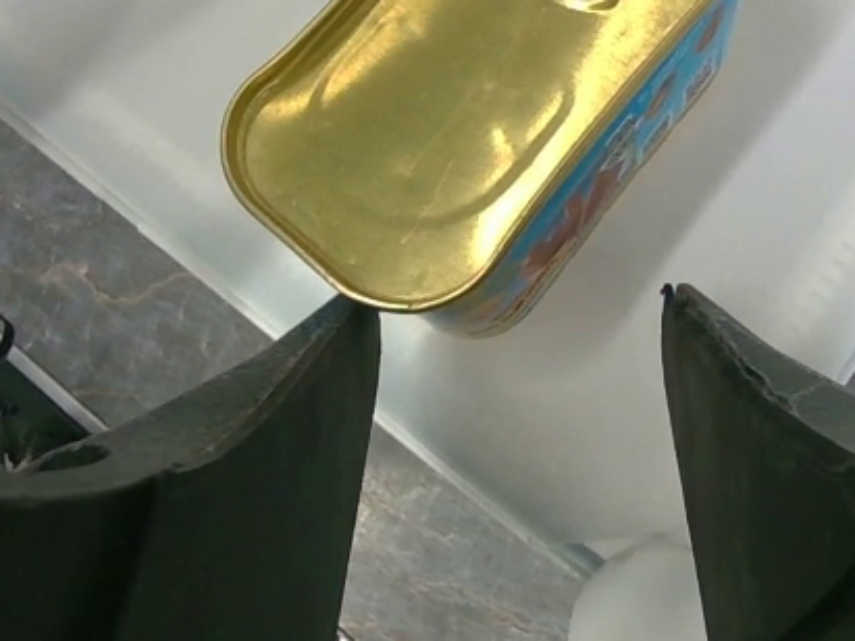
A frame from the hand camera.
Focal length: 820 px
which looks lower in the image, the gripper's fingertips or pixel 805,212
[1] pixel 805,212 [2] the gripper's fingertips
[2]
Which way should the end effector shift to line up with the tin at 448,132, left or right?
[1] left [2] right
[1]
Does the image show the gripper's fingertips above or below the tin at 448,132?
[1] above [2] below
[2]
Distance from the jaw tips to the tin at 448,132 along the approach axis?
1.3 cm
